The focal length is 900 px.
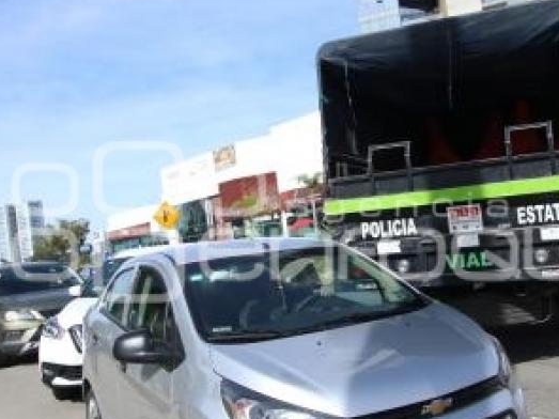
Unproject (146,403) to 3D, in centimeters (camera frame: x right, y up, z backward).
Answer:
(-78, -115, -536)

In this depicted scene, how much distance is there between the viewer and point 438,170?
9.41 meters

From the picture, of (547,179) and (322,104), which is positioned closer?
(547,179)

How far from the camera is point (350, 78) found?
36.4 feet

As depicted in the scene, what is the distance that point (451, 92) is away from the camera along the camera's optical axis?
11244 mm

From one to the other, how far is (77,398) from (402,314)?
21.7ft

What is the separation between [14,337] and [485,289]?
840 centimetres

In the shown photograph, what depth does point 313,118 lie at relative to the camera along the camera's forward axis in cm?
7061

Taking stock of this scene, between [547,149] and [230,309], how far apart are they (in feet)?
19.7

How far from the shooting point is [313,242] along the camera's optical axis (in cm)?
622

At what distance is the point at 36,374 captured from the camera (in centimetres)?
1351

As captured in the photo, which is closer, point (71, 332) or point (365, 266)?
point (365, 266)

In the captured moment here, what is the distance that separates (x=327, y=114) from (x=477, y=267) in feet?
10.1

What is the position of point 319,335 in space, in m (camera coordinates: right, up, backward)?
(0.21, -0.67, -4.81)

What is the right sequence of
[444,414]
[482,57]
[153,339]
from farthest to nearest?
[482,57], [153,339], [444,414]

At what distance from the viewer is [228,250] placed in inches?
238

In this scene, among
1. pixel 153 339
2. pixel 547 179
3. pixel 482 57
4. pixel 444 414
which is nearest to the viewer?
pixel 444 414

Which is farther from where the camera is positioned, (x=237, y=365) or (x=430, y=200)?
(x=430, y=200)

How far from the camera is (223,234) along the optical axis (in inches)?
2556

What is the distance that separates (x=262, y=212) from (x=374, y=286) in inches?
2533

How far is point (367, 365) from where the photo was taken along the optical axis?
4.27 metres

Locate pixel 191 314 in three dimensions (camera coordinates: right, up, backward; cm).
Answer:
(-49, -59, -506)

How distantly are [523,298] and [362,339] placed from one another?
464 centimetres
